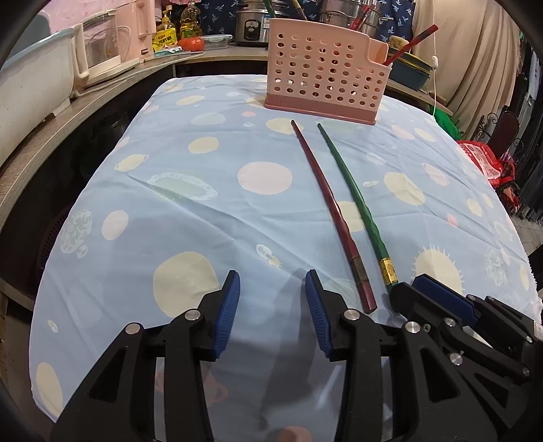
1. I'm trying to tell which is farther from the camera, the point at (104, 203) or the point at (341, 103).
the point at (341, 103)
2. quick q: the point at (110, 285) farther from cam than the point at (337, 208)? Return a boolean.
false
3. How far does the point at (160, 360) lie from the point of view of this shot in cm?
~8.9 centimeters
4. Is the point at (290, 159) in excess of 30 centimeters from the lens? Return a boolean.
false
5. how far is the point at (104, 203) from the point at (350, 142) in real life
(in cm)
~28.9 centimeters
